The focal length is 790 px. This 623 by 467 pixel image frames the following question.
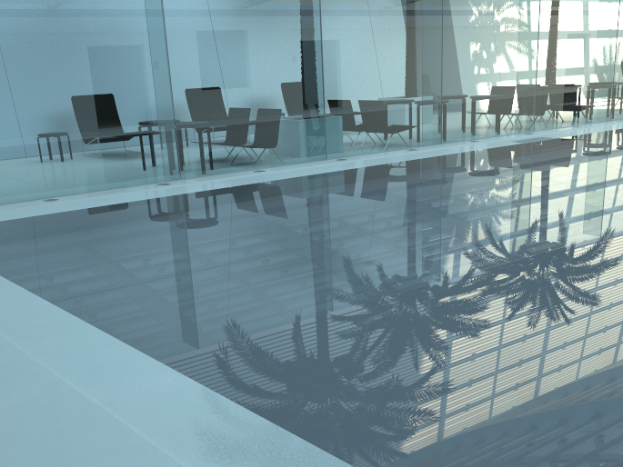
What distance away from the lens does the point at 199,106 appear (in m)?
12.4

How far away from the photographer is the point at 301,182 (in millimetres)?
11915

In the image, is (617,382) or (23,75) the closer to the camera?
(617,382)

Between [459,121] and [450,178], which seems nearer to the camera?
[450,178]

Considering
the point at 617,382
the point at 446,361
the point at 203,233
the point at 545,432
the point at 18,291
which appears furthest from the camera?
the point at 203,233

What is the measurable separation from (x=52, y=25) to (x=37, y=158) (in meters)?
1.71

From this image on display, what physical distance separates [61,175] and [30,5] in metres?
2.14

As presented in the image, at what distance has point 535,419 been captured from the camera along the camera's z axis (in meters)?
3.70

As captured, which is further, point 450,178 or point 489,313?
point 450,178

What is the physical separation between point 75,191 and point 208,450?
27.9 feet

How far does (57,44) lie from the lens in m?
11.0

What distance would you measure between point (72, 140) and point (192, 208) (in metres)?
2.36

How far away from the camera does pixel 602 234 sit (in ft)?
24.8

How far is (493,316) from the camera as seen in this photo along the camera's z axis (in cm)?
529

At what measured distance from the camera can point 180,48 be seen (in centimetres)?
1214

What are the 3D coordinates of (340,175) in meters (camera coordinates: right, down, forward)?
(0.45, -0.85, 12.38)

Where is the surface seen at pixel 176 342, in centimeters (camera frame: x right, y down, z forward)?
(-87, 70, 507)

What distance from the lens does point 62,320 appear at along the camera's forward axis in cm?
565

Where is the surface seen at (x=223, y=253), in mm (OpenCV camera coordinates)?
(-831, 193, 7557)

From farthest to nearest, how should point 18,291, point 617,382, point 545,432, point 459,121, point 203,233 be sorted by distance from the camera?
point 459,121, point 203,233, point 18,291, point 617,382, point 545,432

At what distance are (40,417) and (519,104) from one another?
14691 millimetres

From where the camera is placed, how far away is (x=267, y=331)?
5.21 meters

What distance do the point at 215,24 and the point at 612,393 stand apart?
32.1ft
